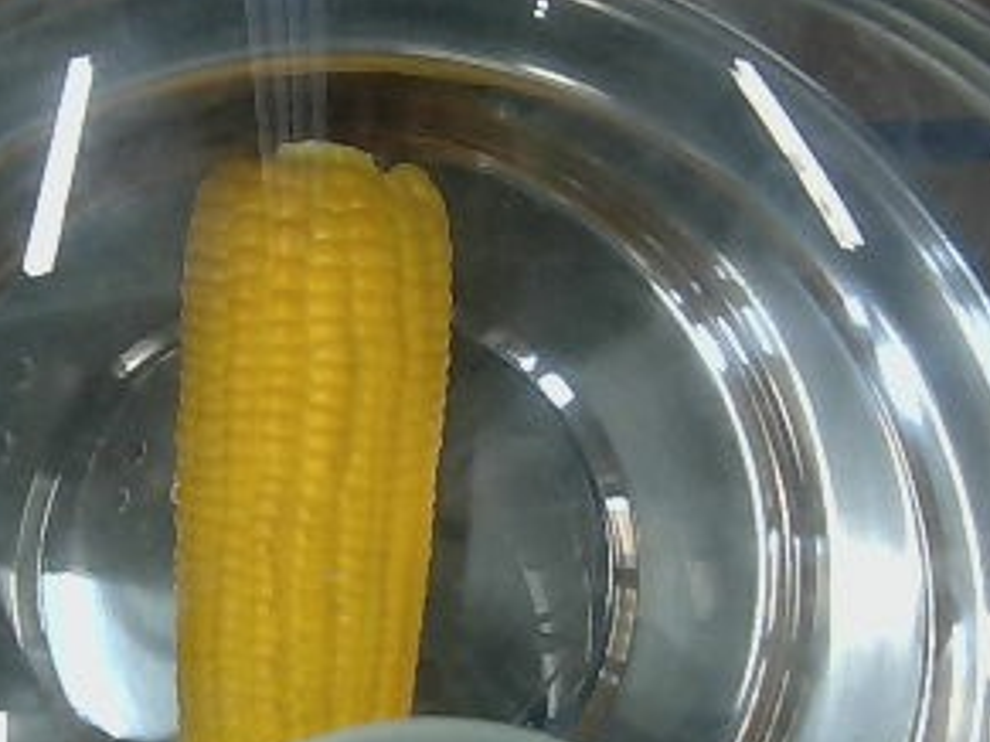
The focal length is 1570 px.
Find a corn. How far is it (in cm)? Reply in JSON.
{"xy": [321, 260], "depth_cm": 27.6}
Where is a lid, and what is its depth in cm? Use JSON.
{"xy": [903, 498], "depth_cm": 24.6}
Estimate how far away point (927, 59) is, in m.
0.18
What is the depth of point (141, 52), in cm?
19.9
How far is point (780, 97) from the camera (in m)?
0.20
